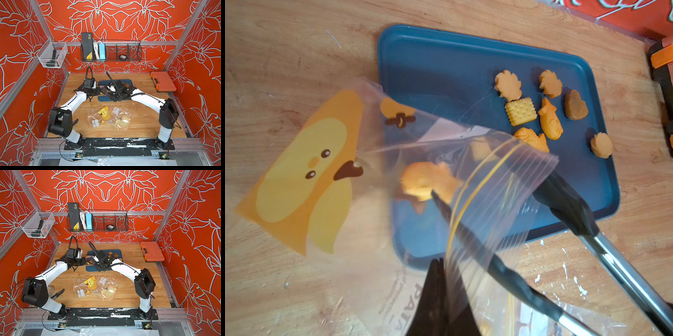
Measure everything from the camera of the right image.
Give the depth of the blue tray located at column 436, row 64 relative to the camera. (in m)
0.245
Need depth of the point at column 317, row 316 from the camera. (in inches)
6.7
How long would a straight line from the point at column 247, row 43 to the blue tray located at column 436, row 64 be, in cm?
19.3
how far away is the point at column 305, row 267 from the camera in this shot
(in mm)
172
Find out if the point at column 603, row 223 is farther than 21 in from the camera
no
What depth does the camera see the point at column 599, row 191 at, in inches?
12.8
